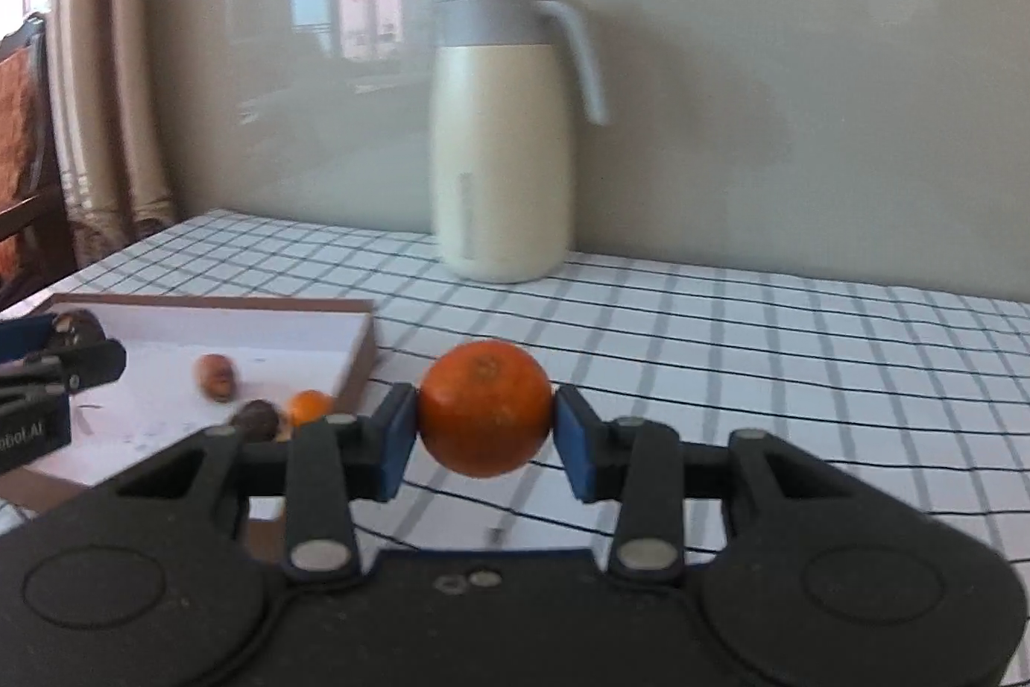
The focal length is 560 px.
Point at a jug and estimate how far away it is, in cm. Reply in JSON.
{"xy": [501, 147], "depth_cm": 47.2}
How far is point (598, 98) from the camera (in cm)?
44.8
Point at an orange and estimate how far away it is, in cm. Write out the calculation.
Location: (485, 399)
Opposite edges: (485, 340), (485, 477)
Size in the image = 477 - 340 = 137 px
True size ≈ 3.5 cm
Distance = focal length × true size / size in the image = 560 × 3.5 / 137 = 14.3 cm
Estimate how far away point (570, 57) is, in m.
0.50
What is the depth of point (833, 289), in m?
0.47
